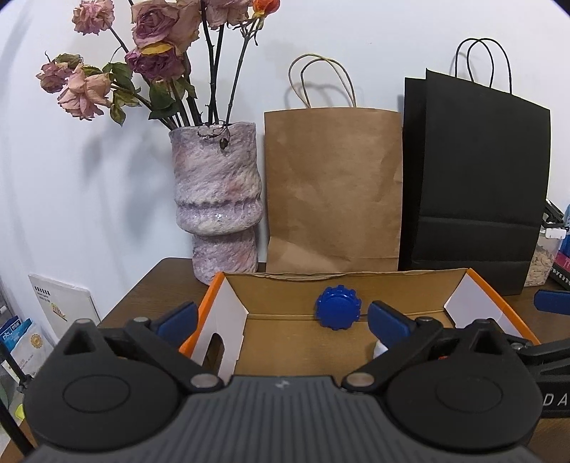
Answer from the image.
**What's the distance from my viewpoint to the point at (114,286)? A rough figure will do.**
60 cm.

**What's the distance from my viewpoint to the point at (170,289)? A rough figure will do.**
40 cm.

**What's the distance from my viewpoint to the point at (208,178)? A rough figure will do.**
32 cm.

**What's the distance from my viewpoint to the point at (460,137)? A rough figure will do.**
28 cm.

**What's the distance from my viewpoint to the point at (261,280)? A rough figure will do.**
31 cm.

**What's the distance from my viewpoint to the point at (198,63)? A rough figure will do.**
37 cm.

